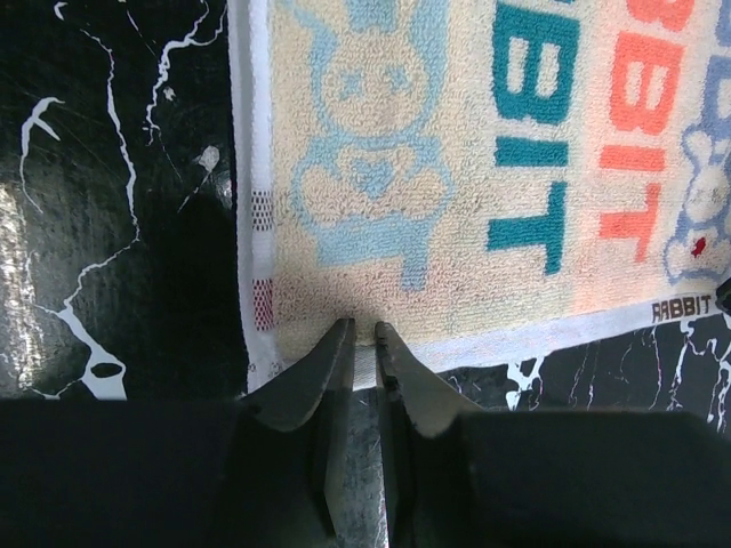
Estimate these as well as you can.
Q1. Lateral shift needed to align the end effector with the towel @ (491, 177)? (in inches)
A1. 1.8 in right

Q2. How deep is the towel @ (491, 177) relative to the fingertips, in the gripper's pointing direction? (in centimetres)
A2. approximately 4.8 cm

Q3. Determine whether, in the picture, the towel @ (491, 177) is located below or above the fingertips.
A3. above

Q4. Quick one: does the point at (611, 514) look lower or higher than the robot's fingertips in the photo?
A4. lower

